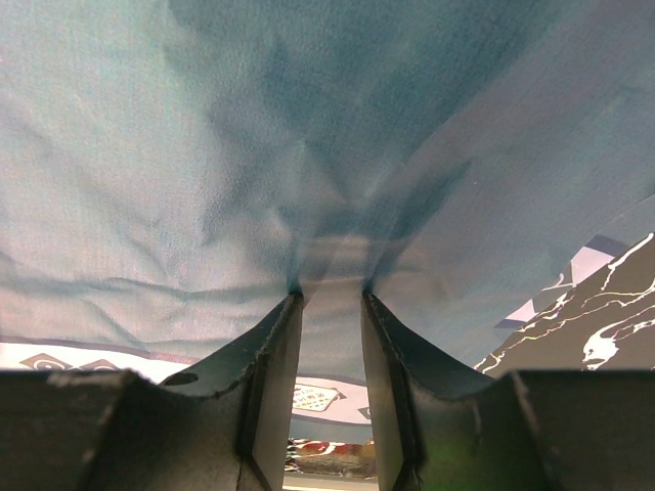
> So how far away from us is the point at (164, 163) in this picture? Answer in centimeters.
Its depth is about 10.4 cm.
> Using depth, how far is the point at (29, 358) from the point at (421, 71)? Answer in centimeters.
That's roughly 19.7 cm.
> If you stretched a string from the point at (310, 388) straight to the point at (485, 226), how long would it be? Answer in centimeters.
Roughly 12.6 cm in a straight line.
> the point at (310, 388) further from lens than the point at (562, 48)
Yes.
